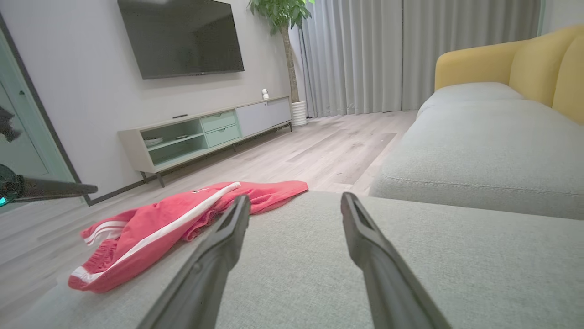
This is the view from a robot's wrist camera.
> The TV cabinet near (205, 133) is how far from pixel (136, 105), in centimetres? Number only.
62.0
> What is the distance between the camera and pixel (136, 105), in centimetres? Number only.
196.6
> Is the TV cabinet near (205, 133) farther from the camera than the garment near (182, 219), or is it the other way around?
TV cabinet
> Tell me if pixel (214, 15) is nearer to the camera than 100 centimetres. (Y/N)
N
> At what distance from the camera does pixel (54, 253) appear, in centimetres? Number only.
120.4
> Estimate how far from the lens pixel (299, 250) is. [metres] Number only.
0.303
